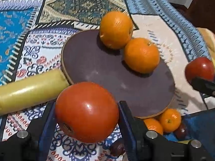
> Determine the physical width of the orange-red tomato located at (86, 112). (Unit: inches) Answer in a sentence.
A gripper closing on the orange-red tomato located at (86, 112) needs an opening of about 1.7 in.
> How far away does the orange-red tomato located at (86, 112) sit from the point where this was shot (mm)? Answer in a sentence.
The distance between the lens and the orange-red tomato located at (86, 112) is 92 mm.
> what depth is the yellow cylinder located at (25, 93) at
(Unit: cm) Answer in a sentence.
The depth of the yellow cylinder located at (25, 93) is 16.9 cm.
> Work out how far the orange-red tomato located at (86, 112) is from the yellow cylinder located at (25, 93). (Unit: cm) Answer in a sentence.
The straight-line distance between the orange-red tomato located at (86, 112) and the yellow cylinder located at (25, 93) is 10.6 cm.
